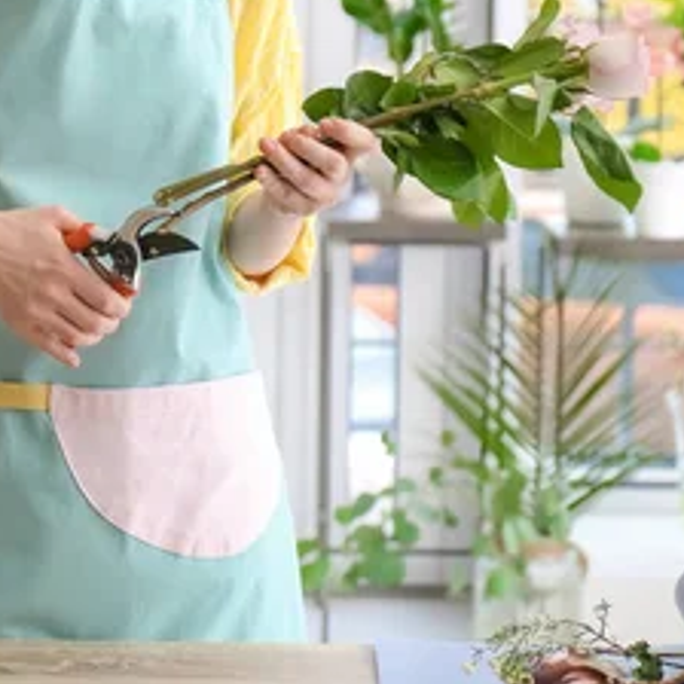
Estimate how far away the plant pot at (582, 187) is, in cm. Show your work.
Edges: (563, 150), (628, 227)
Real span ≈ 17.1 cm
Span in the image = √((628 - 563)² + (227 - 150)²) = 101 px
Focal length ≈ 2730 px
Depth = focal length × real span / span in the image = 2730 × 17.1 / 101 = 462.2 cm
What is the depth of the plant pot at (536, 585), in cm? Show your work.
Edges: (471, 587), (586, 587)
Real span ≈ 19.2 cm
Span in the image = 586 - 471 = 115 px
Depth = focal length × real span / span in the image = 2730 × 19.2 / 115 = 455.8 cm
